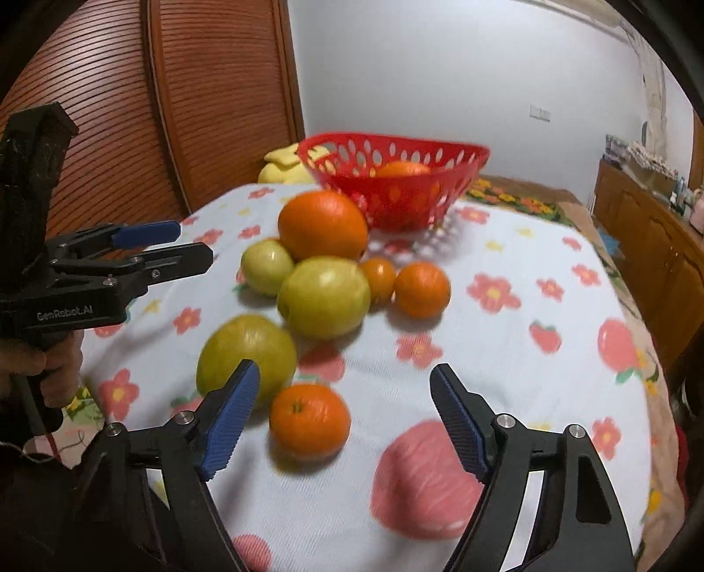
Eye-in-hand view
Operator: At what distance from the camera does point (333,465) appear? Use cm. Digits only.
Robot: 13.7
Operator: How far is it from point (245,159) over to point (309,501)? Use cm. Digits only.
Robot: 118.5
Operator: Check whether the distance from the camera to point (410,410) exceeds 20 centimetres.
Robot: No.
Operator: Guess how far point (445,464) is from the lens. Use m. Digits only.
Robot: 0.129
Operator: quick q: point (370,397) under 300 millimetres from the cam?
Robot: Yes.
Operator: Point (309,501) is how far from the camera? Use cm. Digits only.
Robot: 12.0
